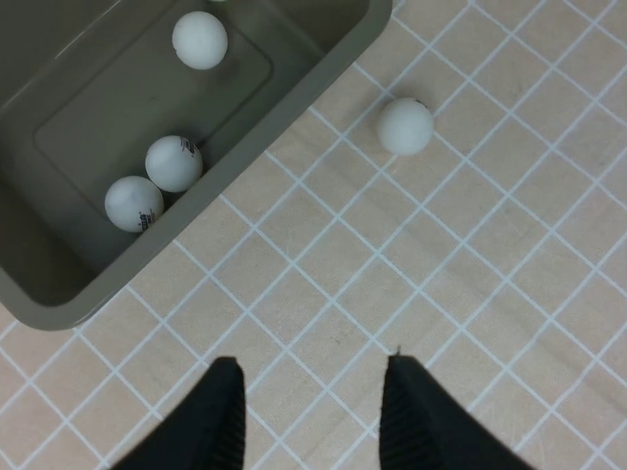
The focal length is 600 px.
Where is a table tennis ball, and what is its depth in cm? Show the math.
Location: (133, 196)
Opposite edges: (113, 223), (153, 183)
Apparent size = √((153 - 113)² + (223 - 183)²) = 57 px
True size ≈ 4.0 cm
Depth = focal length × true size / apparent size = 600 × 4.0 / 57 = 42.1 cm
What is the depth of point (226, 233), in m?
0.449
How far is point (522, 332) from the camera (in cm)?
42.5
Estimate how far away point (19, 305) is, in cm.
35.7
